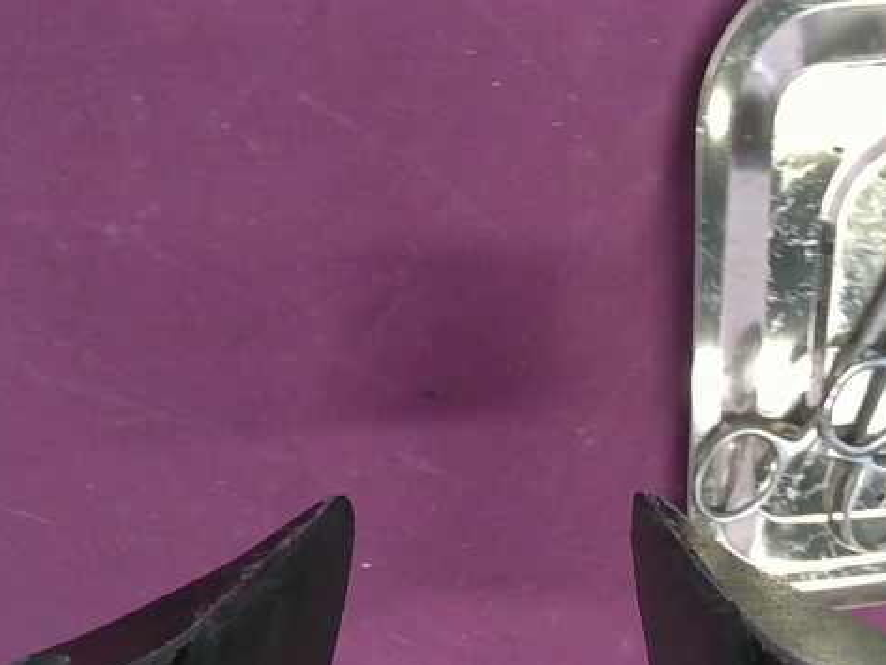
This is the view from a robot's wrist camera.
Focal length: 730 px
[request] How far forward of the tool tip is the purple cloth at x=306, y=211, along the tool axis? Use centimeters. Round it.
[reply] Roughly 6 cm.
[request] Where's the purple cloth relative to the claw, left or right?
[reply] Left.
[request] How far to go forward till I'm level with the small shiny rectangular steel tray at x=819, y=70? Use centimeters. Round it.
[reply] Roughly 8 cm.
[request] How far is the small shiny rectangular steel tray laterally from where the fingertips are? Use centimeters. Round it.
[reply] Right by 7 cm.
